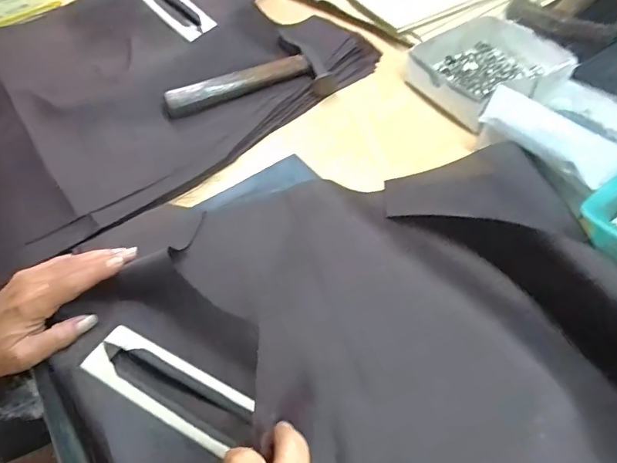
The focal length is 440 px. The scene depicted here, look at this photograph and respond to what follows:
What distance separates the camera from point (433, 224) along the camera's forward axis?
40.1cm

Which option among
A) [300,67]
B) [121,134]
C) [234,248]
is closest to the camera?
[234,248]

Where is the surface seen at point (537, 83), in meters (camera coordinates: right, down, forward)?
(0.239, -0.155, 0.482)

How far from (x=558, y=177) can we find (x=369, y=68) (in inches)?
11.44

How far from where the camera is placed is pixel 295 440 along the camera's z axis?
19.7cm

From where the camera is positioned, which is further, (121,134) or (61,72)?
(61,72)

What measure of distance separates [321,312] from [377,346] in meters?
0.048

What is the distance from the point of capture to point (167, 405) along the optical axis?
0.299 metres

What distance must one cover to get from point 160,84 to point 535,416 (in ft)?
1.612

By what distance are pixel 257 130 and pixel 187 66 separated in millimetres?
118

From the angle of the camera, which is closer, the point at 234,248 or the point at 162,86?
the point at 234,248

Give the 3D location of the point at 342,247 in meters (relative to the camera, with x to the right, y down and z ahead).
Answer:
(0.028, 0.013, 0.373)

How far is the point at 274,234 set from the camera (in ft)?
1.273

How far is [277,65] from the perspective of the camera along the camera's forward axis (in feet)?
1.806

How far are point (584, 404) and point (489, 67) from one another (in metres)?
0.428

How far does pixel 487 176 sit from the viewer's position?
437 mm

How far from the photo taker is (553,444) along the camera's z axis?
0.923 feet

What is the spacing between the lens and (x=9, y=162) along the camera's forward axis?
0.467 m

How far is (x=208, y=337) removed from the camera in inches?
13.33

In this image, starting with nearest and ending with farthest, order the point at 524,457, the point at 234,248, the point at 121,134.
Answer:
the point at 524,457 → the point at 234,248 → the point at 121,134

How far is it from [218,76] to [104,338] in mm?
337

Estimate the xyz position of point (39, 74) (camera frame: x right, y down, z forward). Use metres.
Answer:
(-0.359, -0.209, 0.559)
